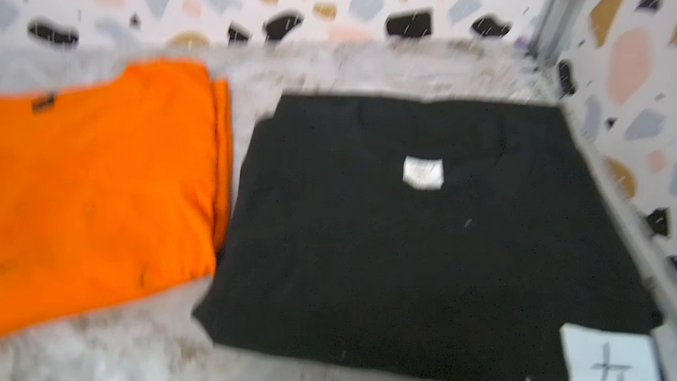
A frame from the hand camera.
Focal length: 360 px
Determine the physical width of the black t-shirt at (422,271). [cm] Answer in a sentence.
Side to side, the width of the black t-shirt at (422,271) is about 27.1 centimeters.
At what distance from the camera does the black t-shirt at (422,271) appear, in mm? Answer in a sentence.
The z-distance from the camera to the black t-shirt at (422,271) is 224 millimeters.
